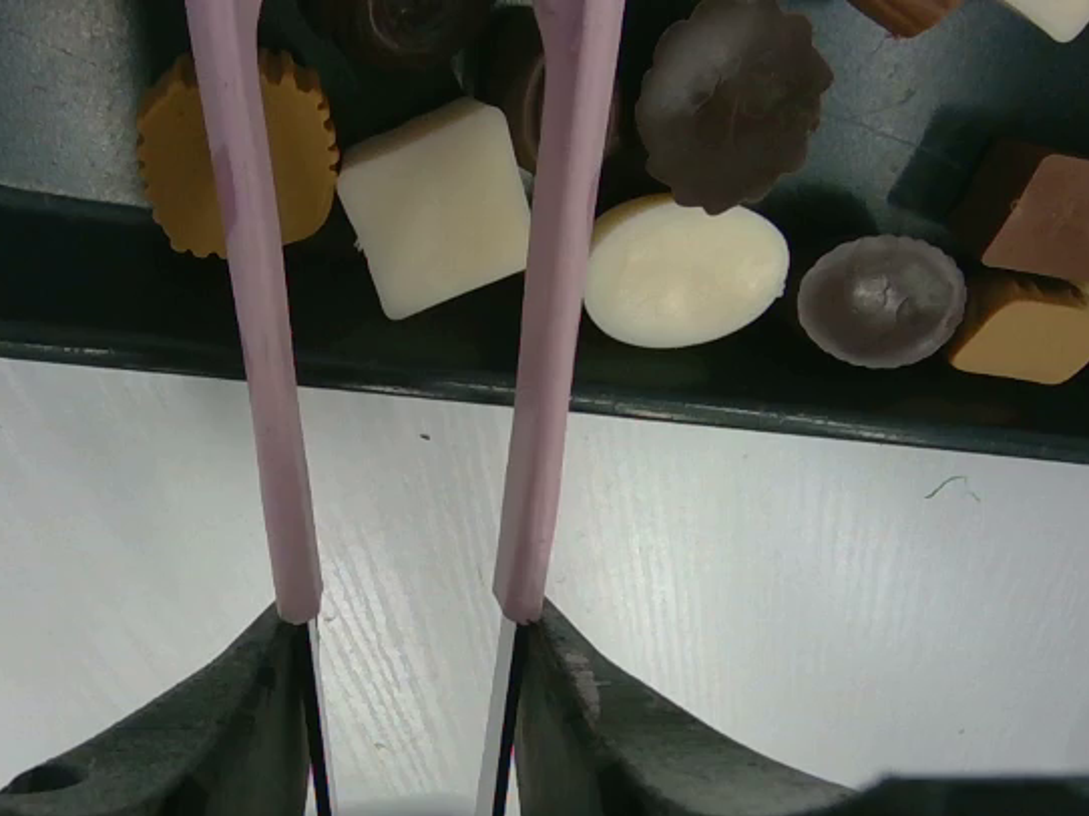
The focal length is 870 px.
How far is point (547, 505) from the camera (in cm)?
11.9
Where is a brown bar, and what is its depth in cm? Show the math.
Pixel: (1063, 216)
Endpoints: (1057, 275), (1083, 159)
Size in the image = √((1083 - 1057)² + (275 - 159)²) = 119 px
Physical size ≈ 2.2 cm
Depth = focal length × physical size / size in the image = 870 × 2.2 / 119 = 16.1 cm
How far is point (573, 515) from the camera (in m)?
0.206
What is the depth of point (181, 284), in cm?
13.9
